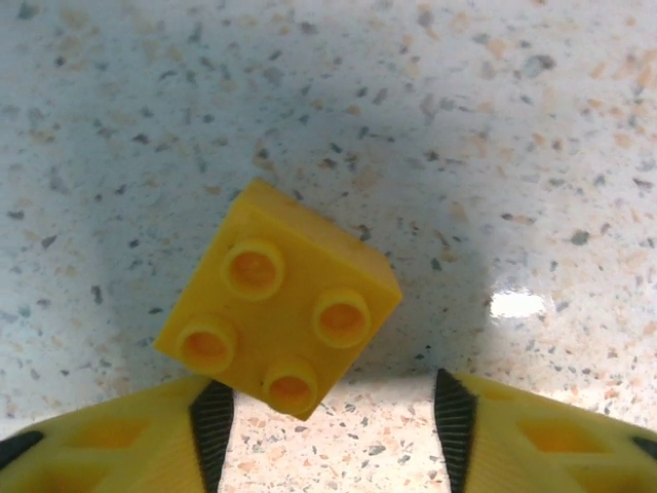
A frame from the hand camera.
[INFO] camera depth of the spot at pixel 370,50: 7.1 centimeters
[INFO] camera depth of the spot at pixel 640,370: 9.6 centimeters
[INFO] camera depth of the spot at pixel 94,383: 9.4 centimeters
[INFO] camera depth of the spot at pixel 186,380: 8.2 centimeters
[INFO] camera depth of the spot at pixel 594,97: 7.4 centimeters
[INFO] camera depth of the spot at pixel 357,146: 7.7 centimeters
